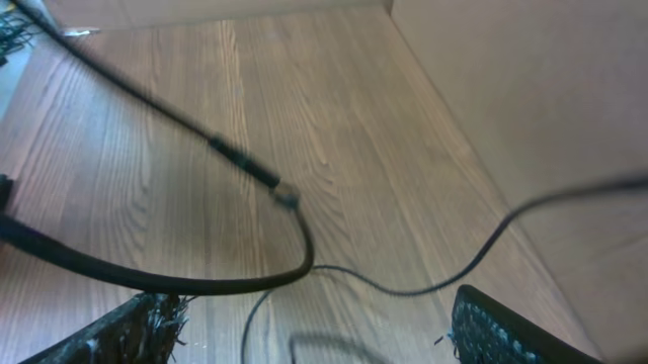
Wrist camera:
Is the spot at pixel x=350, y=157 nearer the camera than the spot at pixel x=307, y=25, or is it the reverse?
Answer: The spot at pixel x=350, y=157
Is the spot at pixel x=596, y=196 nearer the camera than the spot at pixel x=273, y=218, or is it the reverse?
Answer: The spot at pixel x=596, y=196
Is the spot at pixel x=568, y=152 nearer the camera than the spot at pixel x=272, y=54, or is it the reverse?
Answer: The spot at pixel x=568, y=152
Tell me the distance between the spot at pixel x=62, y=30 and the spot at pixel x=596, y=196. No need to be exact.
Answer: ~1.04 metres
